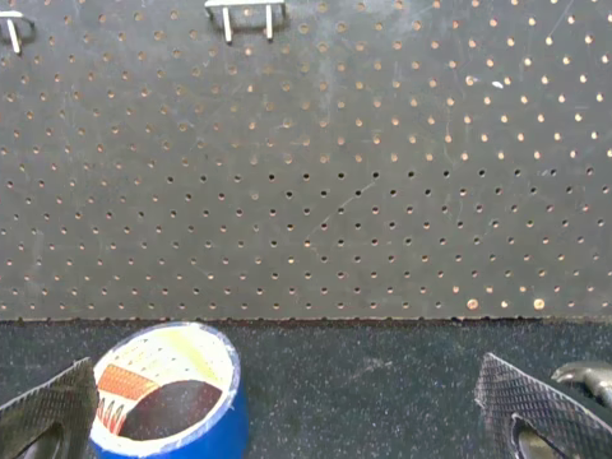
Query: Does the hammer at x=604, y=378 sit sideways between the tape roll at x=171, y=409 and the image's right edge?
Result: yes
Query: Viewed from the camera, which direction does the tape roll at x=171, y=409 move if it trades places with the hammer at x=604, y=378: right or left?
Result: right
